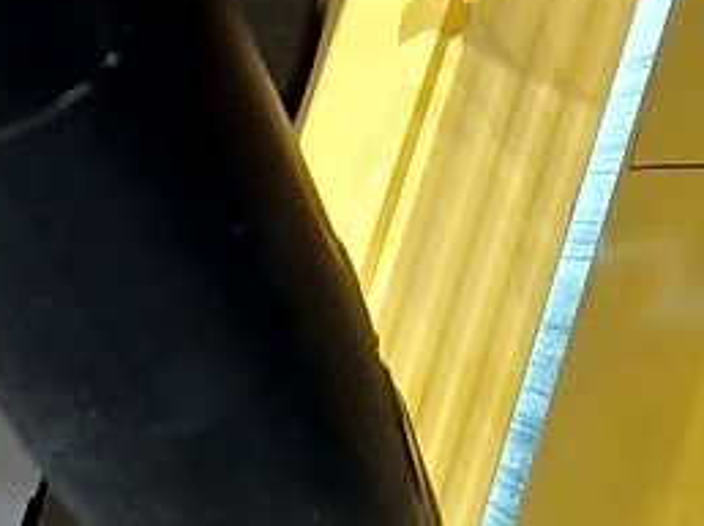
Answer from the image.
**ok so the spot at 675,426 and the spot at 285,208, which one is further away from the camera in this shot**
spot at 675,426

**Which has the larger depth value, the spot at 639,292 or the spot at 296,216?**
spot at 639,292

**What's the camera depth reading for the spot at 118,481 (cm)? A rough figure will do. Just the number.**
8

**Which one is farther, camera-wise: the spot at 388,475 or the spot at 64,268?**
spot at 388,475

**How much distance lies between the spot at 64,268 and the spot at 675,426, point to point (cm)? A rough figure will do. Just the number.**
60

